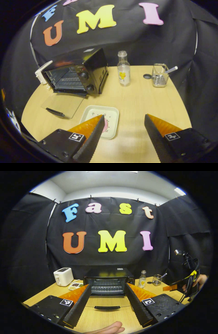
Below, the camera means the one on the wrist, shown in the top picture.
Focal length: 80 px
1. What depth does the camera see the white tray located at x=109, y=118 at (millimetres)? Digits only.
299
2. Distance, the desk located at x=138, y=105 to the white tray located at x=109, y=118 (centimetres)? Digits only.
13.6
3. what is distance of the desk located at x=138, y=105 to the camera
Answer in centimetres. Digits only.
32.5
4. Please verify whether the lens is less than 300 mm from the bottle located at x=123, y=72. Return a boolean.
False
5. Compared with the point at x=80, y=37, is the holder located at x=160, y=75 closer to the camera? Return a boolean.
True
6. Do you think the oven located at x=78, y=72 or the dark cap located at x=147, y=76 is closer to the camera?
oven
